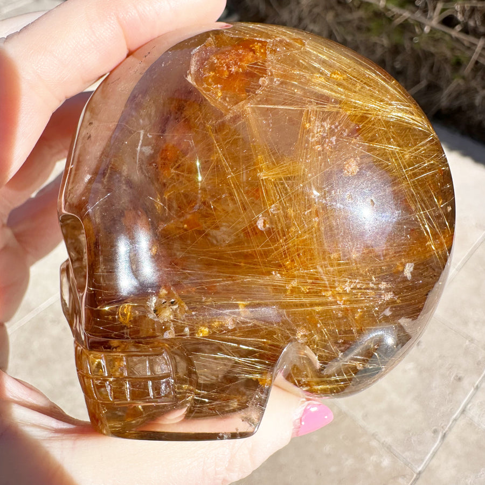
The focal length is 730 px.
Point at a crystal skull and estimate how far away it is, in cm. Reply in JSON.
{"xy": [246, 230], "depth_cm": 14.3}
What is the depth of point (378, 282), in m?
0.146
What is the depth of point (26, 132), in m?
0.188
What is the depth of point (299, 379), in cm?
16.1
